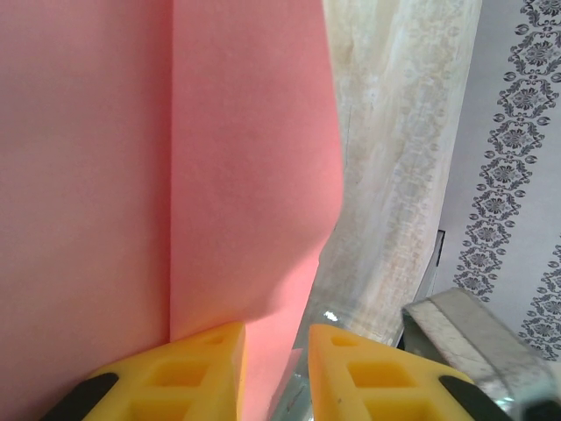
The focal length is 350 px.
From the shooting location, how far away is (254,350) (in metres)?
0.11

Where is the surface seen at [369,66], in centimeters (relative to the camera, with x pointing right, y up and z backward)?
(4.1, 6.3, -14.7)

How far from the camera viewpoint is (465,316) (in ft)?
0.35

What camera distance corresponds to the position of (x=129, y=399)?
57 millimetres

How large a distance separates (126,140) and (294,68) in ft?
0.15

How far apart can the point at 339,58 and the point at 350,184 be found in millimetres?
58

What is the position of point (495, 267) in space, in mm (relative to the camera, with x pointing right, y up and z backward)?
(413, -102, -639)

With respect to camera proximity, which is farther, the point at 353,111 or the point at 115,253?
the point at 353,111

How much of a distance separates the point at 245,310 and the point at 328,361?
3.6 centimetres

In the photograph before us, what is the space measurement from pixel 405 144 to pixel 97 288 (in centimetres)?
21.7

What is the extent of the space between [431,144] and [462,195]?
34.4cm

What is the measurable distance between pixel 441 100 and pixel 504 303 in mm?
537

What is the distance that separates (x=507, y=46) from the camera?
0.48m

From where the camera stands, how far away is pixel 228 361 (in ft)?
0.23

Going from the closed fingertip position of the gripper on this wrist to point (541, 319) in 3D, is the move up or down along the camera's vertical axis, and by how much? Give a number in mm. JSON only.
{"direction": "down", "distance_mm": 165}

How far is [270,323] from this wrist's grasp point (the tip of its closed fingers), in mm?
19

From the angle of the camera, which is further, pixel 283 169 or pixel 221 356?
pixel 283 169

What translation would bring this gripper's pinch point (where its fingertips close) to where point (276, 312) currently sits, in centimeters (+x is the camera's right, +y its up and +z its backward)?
(0.0, 0.2, -1.9)

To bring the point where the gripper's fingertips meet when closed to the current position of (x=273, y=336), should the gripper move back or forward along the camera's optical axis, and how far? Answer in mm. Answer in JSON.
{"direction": "forward", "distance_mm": 25}

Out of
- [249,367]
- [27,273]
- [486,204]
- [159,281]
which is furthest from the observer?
[486,204]

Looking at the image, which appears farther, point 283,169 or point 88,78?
point 283,169

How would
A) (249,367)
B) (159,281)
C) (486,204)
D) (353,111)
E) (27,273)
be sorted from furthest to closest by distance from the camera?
1. (486,204)
2. (353,111)
3. (249,367)
4. (159,281)
5. (27,273)

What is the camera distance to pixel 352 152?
0.504ft

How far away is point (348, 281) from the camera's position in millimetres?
195

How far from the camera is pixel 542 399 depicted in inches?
3.00

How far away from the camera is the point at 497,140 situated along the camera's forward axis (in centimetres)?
53.8

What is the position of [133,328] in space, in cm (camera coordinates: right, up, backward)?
(-2.9, -2.4, -7.1)
